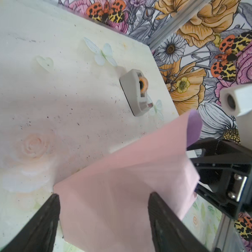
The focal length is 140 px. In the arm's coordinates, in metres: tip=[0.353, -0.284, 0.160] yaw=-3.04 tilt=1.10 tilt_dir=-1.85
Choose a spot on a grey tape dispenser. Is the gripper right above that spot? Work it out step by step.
Grey tape dispenser: at (135, 93)
Where the gripper would land: (41, 205)
Offset right in the picture ≈ 0.187 m
Offset up in the picture ≈ 0.247 m
Picture right, in the arm's axes = (cos(yaw), sin(yaw)) = (cos(-3.04), sin(-3.04)) = (-0.995, -0.101)
Picture up, in the arm's axes = (-sin(yaw), cos(yaw)) = (0.101, -0.995)
Move = offset right × picture right + offset up × picture up = 0.187 × (-0.995, -0.101) + 0.247 × (0.101, -0.995) = (-0.161, -0.265) m
Goal = tip + move = (0.353, -0.284) + (-0.161, -0.265) = (0.192, -0.549) m
Distance to move = √((-0.161)² + (-0.265)²) = 0.310 m
Lined up (within 0.02 m)? 0.310 ≥ 0.02, so no
